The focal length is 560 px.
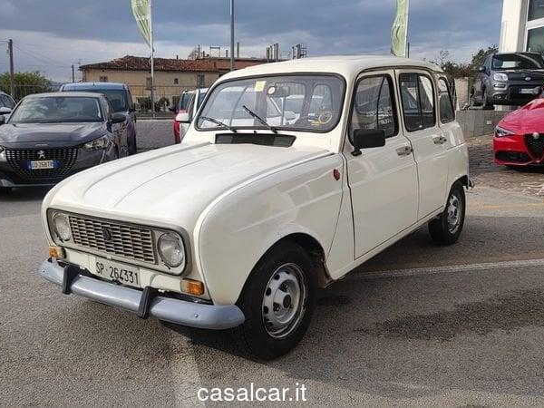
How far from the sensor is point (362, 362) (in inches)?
132

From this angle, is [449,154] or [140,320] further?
[449,154]

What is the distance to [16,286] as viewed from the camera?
464cm

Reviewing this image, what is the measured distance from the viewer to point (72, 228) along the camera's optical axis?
340cm

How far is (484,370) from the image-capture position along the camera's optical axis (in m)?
3.26

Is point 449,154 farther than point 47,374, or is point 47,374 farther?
point 449,154

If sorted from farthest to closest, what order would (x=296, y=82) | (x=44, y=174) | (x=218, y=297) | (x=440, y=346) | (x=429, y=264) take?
1. (x=44, y=174)
2. (x=429, y=264)
3. (x=296, y=82)
4. (x=440, y=346)
5. (x=218, y=297)

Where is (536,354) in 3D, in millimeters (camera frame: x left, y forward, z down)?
(-1604, 3452, 917)

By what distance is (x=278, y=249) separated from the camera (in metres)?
3.22

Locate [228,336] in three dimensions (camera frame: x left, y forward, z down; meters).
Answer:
(0.28, 3.66, 0.87)

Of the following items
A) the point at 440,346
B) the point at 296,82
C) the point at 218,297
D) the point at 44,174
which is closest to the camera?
the point at 218,297

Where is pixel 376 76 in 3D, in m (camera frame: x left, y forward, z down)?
(-0.81, 4.38, -0.99)

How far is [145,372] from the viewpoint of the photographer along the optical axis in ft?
10.6

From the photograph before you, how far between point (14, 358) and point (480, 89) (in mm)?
14935

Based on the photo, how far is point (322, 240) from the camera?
3.53 meters

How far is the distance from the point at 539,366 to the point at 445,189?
2.34 metres

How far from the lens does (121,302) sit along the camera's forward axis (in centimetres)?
310

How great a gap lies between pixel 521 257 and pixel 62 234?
419cm

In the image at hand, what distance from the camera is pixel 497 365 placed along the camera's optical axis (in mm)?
3317

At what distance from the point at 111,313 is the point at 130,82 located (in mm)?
61519

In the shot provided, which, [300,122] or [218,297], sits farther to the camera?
[300,122]

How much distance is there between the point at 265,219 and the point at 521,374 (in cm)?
170

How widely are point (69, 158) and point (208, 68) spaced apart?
5921 centimetres
